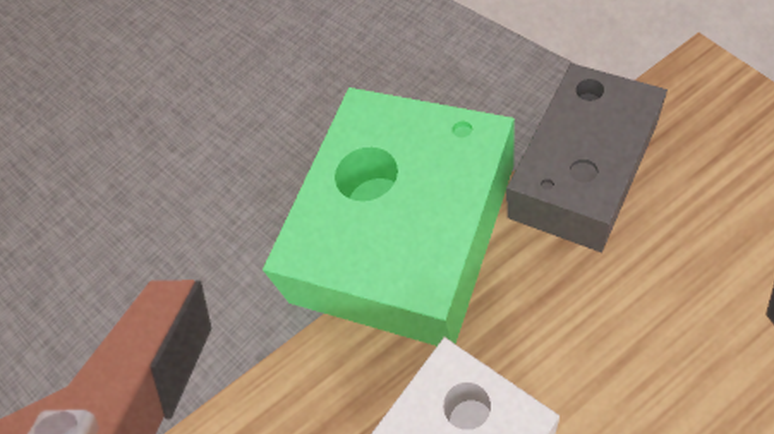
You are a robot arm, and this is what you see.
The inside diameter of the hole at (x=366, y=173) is 3.4 centimeters.
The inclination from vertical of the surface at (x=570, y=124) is 90°.
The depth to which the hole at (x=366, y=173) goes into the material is 3.2 centimeters.
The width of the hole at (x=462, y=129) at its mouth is 1.1 centimeters.
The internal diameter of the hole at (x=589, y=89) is 1.6 centimeters.
